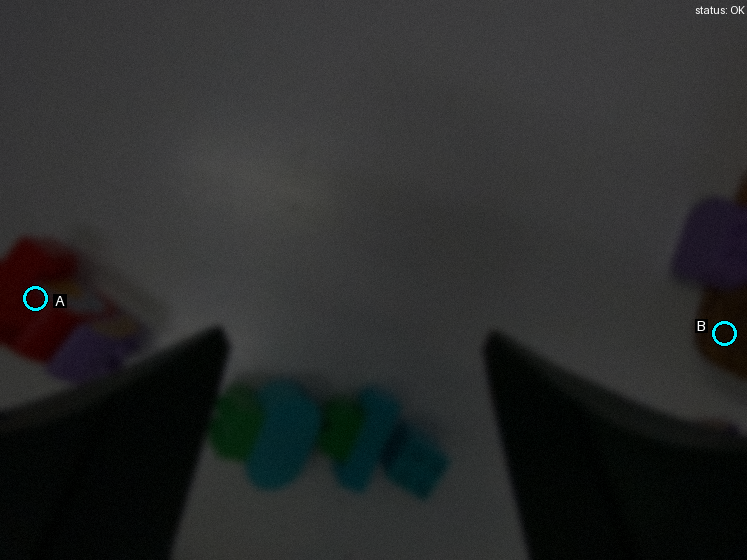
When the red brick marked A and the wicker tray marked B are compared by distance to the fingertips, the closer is the red brick.
